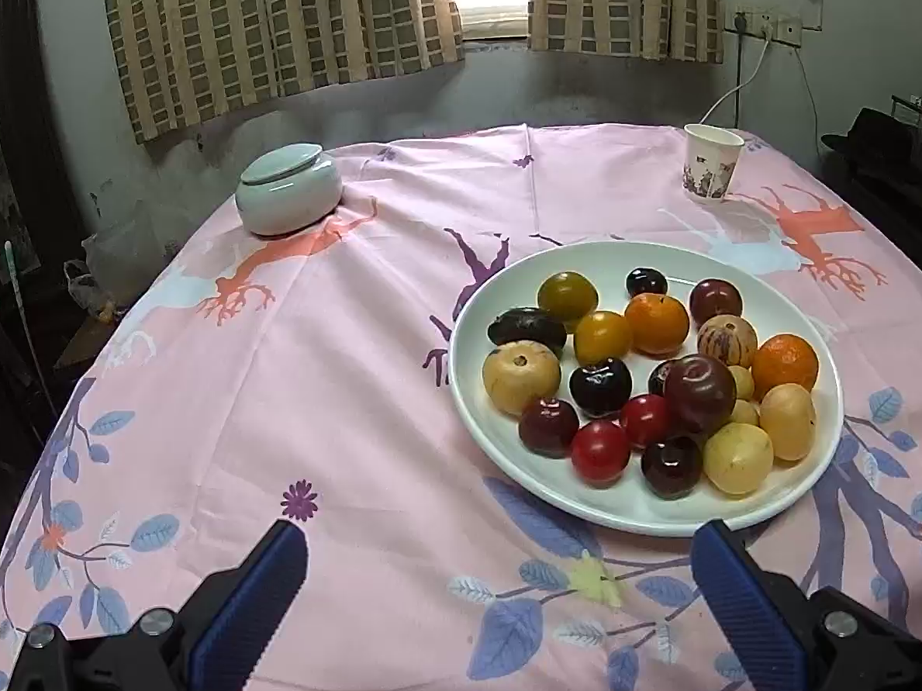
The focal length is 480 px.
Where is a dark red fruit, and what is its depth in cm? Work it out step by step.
Position in the image: (550, 421)
Edges: (539, 454), (557, 398)
Apparent span = √((557 − 539)² + (454 − 398)²) = 59 px
Actual span ≈ 3.1 cm
Depth = focal length × actual span ÷ apparent span = 480 × 3.1 ÷ 59 = 25.2 cm
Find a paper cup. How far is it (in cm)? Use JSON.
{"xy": [714, 148], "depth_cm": 43.7}
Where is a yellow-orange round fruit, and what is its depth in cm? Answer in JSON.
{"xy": [658, 319], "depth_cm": 29.9}
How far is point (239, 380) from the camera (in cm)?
33.7
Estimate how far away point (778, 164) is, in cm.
56.3
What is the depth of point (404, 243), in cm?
46.4
